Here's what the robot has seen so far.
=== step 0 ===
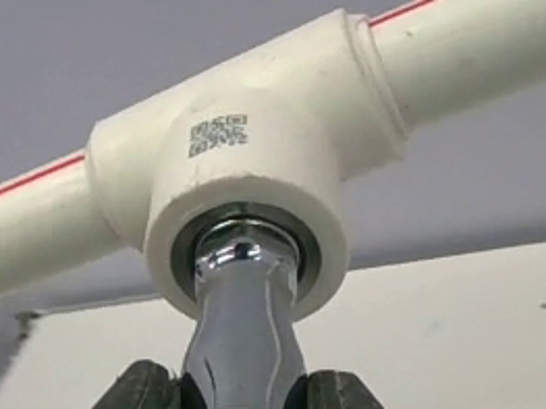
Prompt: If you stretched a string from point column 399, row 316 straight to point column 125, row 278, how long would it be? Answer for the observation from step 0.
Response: roughly 11.7 inches

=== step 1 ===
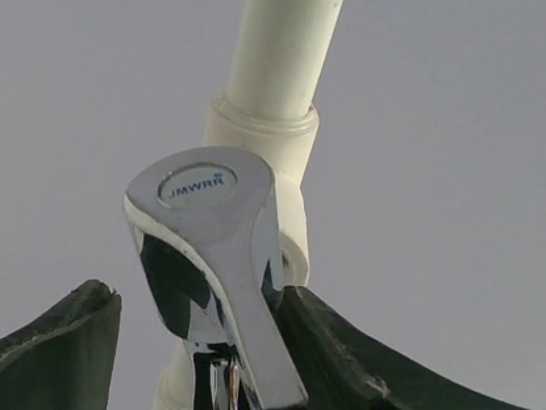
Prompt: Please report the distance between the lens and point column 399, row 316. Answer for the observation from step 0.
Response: roughly 27.3 inches

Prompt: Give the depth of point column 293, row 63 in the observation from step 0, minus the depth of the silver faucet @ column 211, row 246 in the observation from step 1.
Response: 3.1 inches

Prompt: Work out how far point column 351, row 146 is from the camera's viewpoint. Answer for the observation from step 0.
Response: roughly 7.0 inches

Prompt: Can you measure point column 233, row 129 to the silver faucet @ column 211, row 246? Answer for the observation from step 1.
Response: roughly 2.5 inches

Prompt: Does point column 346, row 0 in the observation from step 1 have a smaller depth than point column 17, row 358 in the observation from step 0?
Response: yes

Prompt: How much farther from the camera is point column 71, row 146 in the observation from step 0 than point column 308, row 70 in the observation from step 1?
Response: 24.6 inches

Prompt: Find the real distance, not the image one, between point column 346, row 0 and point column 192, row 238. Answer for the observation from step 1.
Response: roughly 18.6 inches

